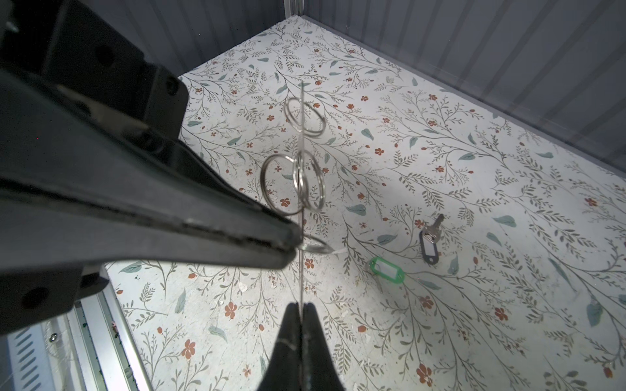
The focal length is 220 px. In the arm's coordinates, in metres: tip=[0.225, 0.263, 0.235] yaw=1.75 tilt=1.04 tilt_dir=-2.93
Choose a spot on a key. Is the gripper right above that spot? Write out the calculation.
Key: pixel (431, 231)
Going straight down, the gripper lands at: (308, 332)
Offset right in the picture ~ 0.192 m
Offset up in the picture ~ 0.122 m
Picture right, in the arm's axes = (cos(yaw), sin(yaw)) = (cos(1.75), sin(1.75)) = (-0.178, 0.984)
Picture up, in the arm's axes = (-sin(yaw), cos(yaw)) = (-0.984, -0.178)
Move = offset right * picture right + offset up * picture up = 0.192 * (-0.178, 0.984) + 0.122 * (-0.984, -0.178) = (-0.154, 0.167) m
New position = tip + move = (0.225, 0.263) + (-0.154, 0.167) = (0.071, 0.430) m
Distance to move = sqrt((-0.154)**2 + 0.167**2) = 0.227 m
Lined up (within 0.02 m)? 0.227 >= 0.02, so no
